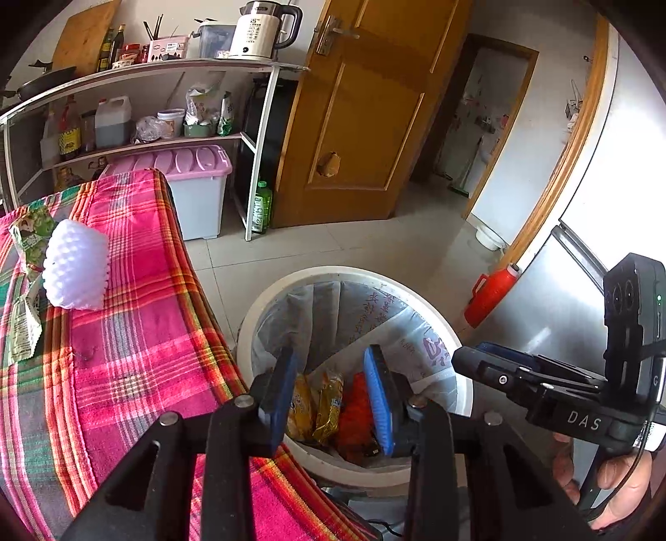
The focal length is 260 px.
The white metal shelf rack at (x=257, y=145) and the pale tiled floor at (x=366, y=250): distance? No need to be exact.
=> Approximately 0.72m
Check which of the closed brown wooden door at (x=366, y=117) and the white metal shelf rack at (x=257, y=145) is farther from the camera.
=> The closed brown wooden door
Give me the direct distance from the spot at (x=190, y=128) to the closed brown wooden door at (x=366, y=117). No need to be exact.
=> Approximately 0.76m
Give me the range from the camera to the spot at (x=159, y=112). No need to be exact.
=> Approximately 0.69m
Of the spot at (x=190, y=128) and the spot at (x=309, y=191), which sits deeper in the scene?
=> The spot at (x=309, y=191)
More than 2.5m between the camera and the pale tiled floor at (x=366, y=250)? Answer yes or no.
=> No
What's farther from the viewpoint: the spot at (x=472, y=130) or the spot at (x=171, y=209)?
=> The spot at (x=472, y=130)
